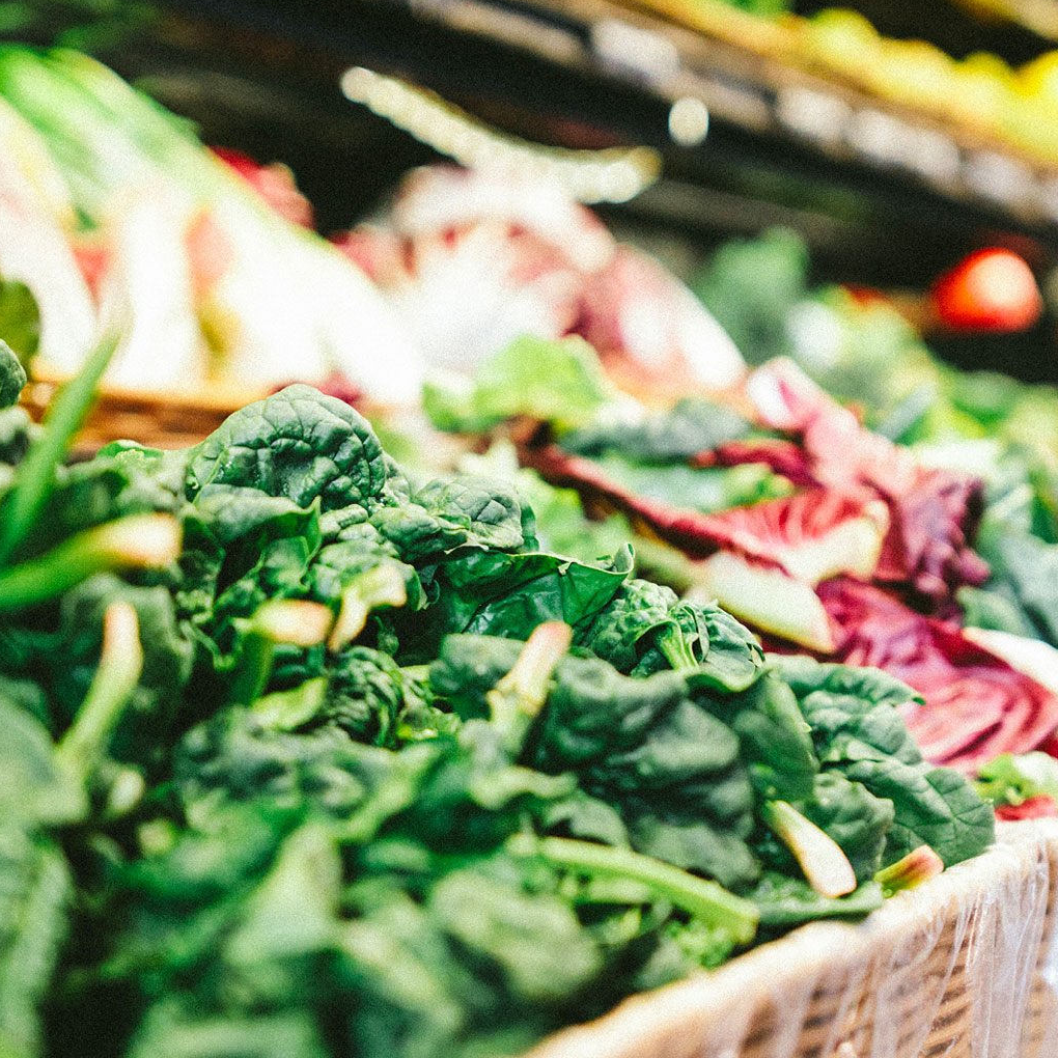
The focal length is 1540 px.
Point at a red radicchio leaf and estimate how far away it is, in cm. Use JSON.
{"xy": [644, 508], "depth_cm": 65.4}
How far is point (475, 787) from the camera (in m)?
0.39
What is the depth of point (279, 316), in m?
0.84
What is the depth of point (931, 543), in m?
0.68
